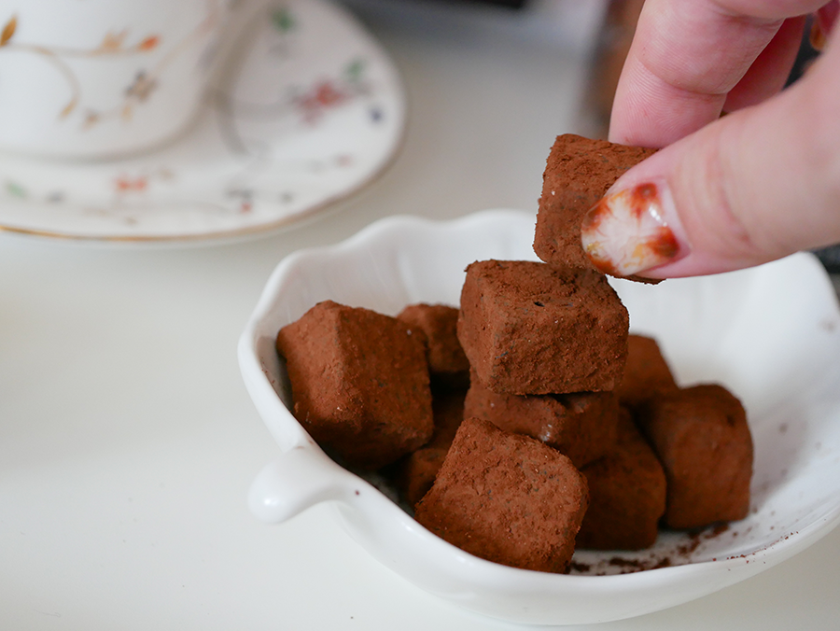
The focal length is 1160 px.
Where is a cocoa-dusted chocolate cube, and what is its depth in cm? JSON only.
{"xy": [542, 328], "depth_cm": 16.6}
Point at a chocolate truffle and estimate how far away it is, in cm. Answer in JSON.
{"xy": [507, 498], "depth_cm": 16.0}
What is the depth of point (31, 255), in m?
0.224
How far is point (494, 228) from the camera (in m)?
0.218
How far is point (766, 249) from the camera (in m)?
0.144
